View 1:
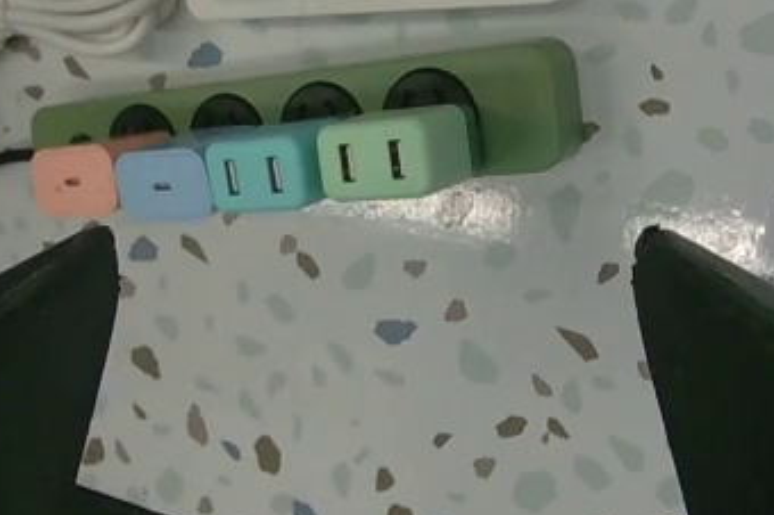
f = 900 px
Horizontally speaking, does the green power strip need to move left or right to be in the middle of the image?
Left.

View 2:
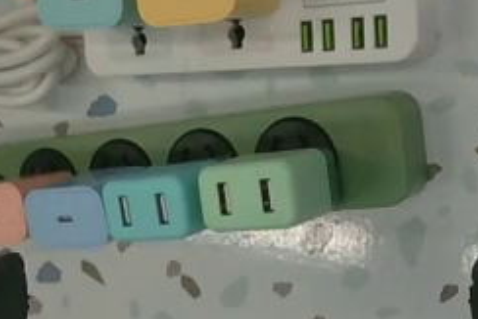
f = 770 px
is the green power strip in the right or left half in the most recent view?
Right.

